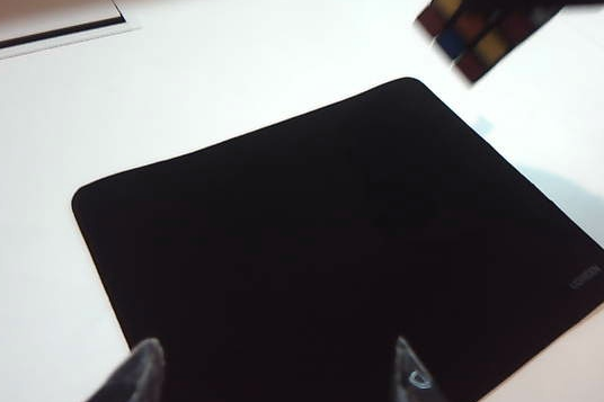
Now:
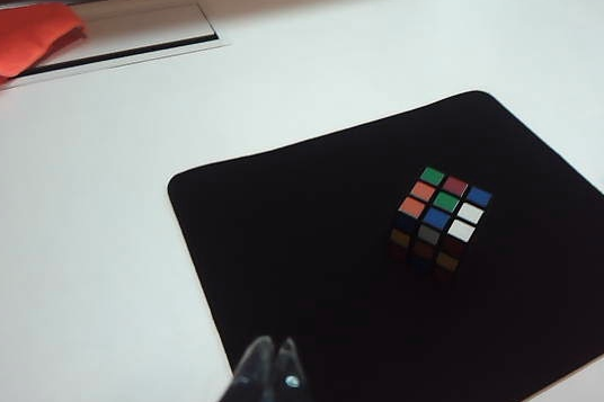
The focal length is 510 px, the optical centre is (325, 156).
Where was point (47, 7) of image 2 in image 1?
out of view
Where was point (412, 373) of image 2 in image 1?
[352, 394]
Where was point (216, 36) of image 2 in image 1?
[123, 19]
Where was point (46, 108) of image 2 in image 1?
out of view
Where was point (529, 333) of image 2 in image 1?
[466, 338]
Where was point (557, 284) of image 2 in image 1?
[492, 282]
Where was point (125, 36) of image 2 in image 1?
[14, 21]
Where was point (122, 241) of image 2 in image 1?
[19, 271]
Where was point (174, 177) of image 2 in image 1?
[78, 190]
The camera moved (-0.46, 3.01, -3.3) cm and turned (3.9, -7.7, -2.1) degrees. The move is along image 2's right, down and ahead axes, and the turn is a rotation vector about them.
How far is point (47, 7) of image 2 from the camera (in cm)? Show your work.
Match in image 1: out of view, so can't triangulate
Estimated depth: about 61.3 cm
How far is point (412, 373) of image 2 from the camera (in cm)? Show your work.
Match in image 1: (352, 394)
Lens distortion: small
With the camera's turn undone = (352, 394) rotated by (-3.9, 7.7, 2.1) degrees = (414, 444)
Disparity in y = 444 - 373 = 71 px
Pixels from centre = 444 - 156 = 288 px
Depth = (focal length * move down - pixels from centre * move ahead) / disparity = (510 * 3.01 - 288 * (-3.3)) / 71 = (1535.1 - (-950.4)) / 71 = 2485.5 / 71 = 35.0 cm
